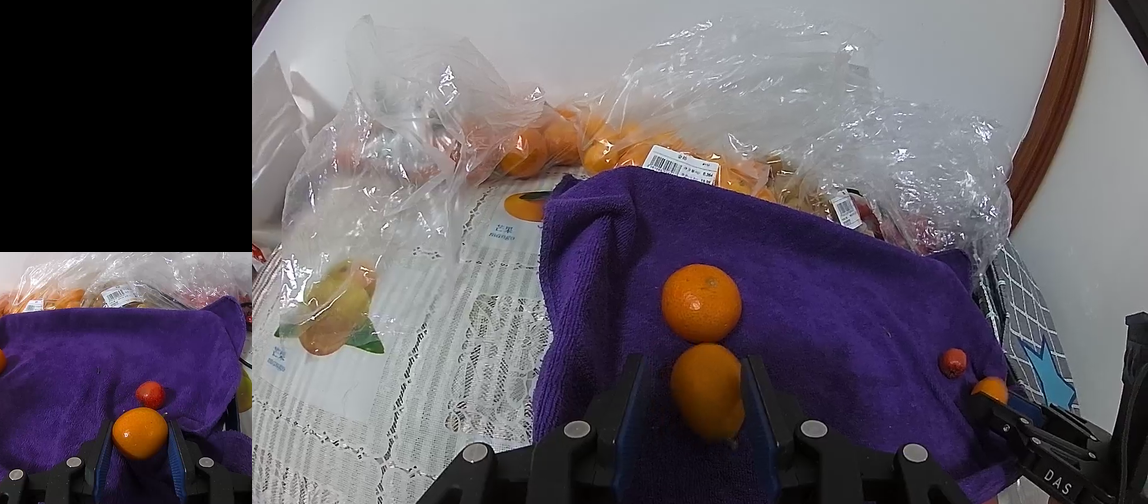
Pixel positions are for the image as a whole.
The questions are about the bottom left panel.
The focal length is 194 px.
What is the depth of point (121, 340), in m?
0.22
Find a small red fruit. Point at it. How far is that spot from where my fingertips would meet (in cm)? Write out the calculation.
Where the fingertips would meet: pixel (141, 429), depth: about 12.9 cm
Small red fruit: pixel (150, 394), depth: about 14.6 cm
Forward = object depth - fingertip depth = 14.6 - 12.9 = 1.7 cm
Right of the fingertips: about 0.7 cm
Down from the fingertips: about -2.3 cm
Distance = sqrt(forward^2 + right^2 + down^2) = sqrt(1.7^2 + 0.7^2 + (-2.3)^2) = 2.9 cm
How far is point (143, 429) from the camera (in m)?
0.10
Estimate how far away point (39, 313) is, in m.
0.24
